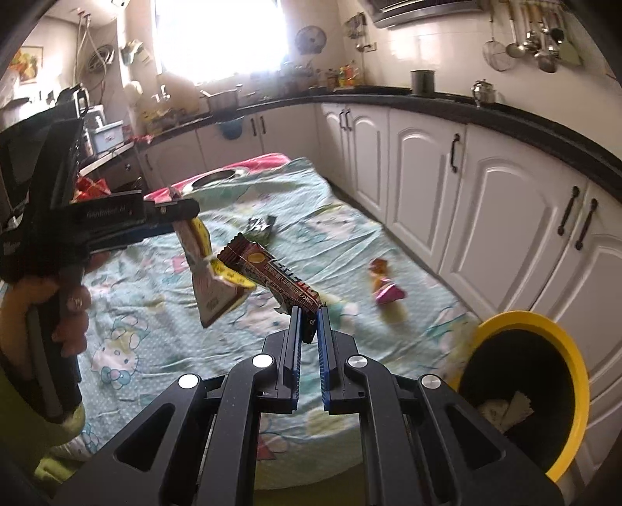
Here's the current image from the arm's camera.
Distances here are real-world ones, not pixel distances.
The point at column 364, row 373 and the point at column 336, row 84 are 220.8 cm apart.
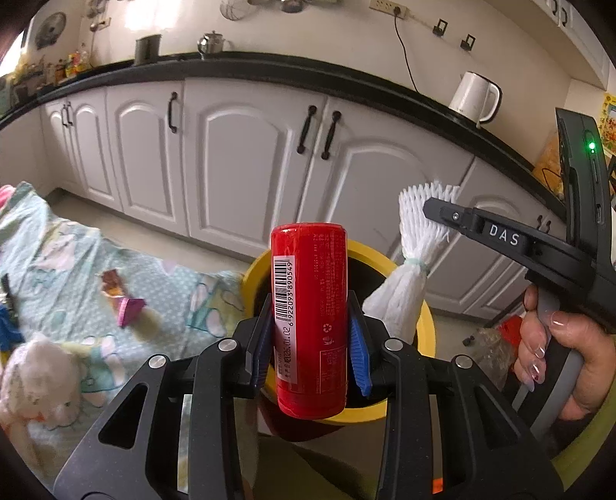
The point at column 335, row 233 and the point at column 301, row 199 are 57.5 cm apart.
